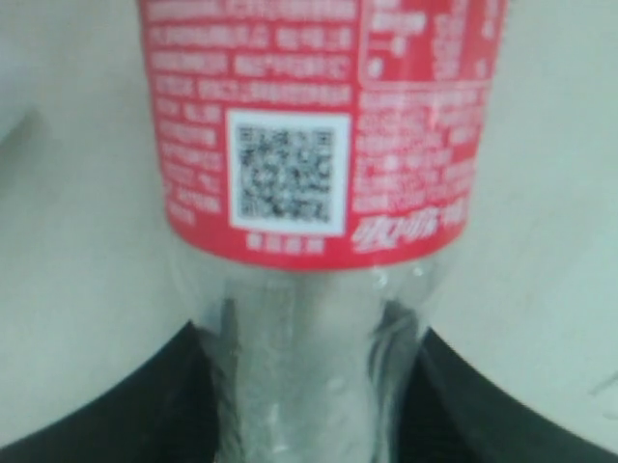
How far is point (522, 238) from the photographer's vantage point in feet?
0.439

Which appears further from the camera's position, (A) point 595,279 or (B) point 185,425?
(A) point 595,279

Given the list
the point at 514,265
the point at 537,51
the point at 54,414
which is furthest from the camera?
the point at 54,414

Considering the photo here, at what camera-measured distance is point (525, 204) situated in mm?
129

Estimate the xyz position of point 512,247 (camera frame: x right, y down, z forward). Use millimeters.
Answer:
(58, 11, 135)

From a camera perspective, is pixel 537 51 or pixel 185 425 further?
pixel 537 51

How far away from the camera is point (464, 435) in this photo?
0.065 m

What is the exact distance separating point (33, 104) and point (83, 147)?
0.050 feet

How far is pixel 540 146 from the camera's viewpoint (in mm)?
123

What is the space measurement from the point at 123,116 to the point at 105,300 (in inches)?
2.28

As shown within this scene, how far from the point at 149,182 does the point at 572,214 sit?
115mm

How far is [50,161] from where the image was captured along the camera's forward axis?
0.417 ft

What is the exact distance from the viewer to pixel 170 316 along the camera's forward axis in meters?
0.147

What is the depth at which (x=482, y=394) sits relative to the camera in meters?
0.077

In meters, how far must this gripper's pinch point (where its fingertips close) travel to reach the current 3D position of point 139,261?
0.057

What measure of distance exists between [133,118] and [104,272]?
4.8cm

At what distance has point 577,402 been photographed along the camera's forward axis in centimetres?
15.7

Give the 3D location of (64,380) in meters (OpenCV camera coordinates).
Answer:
(-0.080, 0.056, 0.158)

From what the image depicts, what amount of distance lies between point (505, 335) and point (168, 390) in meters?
0.110

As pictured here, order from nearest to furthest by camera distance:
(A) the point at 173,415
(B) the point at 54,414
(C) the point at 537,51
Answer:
(A) the point at 173,415 → (C) the point at 537,51 → (B) the point at 54,414

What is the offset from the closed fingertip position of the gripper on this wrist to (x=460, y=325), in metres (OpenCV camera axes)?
(0.045, 0.003, 0.026)

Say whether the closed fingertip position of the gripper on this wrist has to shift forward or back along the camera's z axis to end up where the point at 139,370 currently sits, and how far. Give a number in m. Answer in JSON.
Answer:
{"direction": "back", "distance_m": 0.038}

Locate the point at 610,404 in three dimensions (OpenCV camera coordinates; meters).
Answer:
(0.100, 0.064, 0.158)

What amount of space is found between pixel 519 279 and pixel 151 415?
110 mm

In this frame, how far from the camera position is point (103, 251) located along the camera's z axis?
0.452 ft

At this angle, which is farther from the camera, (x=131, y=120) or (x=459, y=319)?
(x=459, y=319)

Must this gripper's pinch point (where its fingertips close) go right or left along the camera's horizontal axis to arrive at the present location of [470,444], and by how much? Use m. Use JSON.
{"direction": "right", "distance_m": 0.020}
